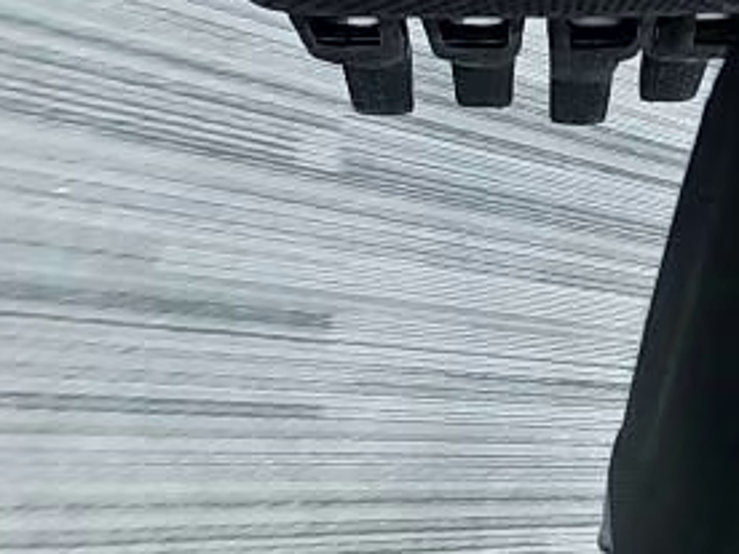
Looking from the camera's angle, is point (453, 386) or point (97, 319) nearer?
point (97, 319)

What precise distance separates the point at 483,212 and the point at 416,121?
10.0 centimetres

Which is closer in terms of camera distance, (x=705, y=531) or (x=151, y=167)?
(x=705, y=531)

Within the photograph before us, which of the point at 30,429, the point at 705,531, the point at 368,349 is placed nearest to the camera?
the point at 705,531

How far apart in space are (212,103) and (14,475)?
0.940 ft

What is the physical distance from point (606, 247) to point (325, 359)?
0.300 m

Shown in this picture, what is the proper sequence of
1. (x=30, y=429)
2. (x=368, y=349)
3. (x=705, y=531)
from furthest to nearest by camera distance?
(x=368, y=349) → (x=30, y=429) → (x=705, y=531)

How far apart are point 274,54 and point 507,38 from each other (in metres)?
0.558

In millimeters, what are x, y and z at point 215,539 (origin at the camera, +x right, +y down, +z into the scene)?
(-106, 188, 618)

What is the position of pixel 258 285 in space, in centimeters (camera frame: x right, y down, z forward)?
(-8.2, 0.5, 63.9)

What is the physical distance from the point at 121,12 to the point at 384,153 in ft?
0.712

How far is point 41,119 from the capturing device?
60.0 cm

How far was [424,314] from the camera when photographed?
68.6 cm

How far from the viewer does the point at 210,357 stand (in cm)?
62.4

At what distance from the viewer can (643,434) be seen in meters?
0.059

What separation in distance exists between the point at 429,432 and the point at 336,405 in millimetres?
86

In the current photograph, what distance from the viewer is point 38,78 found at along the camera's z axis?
600 millimetres

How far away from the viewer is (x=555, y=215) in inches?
29.25

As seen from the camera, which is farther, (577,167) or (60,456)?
(577,167)

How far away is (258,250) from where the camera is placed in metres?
0.641

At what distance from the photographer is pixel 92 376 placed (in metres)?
0.598

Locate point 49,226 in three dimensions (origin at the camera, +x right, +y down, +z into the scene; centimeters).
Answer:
(-21.2, -3.6, 59.7)

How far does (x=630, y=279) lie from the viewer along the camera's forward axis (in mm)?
770
